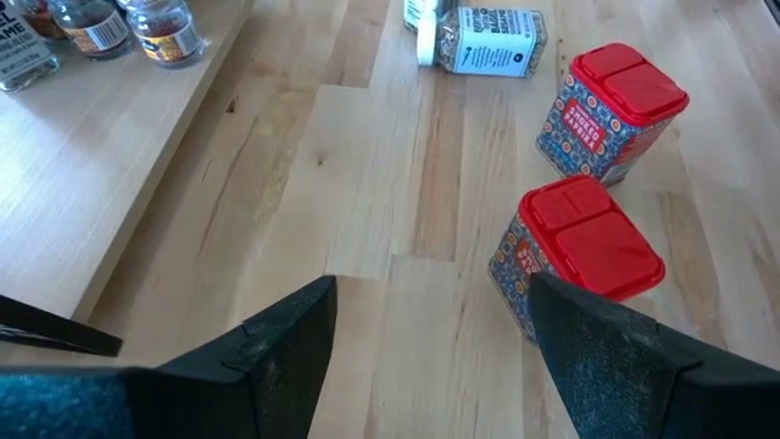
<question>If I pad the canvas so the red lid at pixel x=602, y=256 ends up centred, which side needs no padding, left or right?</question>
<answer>Left.</answer>
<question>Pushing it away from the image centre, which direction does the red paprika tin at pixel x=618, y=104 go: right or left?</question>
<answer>Right.</answer>
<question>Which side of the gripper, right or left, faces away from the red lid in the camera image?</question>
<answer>Left.</answer>
